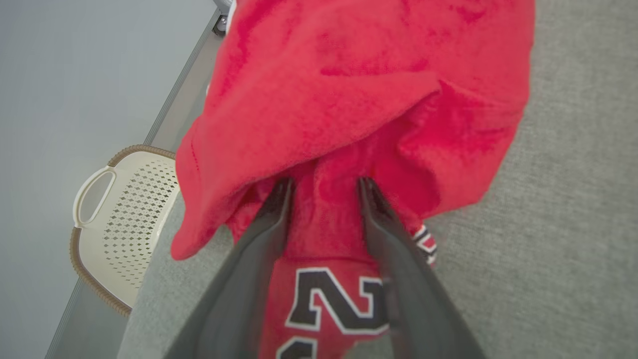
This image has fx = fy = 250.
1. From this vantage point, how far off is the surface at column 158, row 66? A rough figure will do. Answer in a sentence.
The z-distance from the camera to the surface at column 158, row 66 is 18 inches.
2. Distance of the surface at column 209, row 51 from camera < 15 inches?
No
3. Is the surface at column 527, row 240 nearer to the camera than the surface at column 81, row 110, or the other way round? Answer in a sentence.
When the surface at column 81, row 110 and the surface at column 527, row 240 are compared by distance to the camera, the closer is the surface at column 527, row 240.
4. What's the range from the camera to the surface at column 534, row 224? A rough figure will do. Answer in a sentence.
The distance between the lens and the surface at column 534, row 224 is 3 inches.
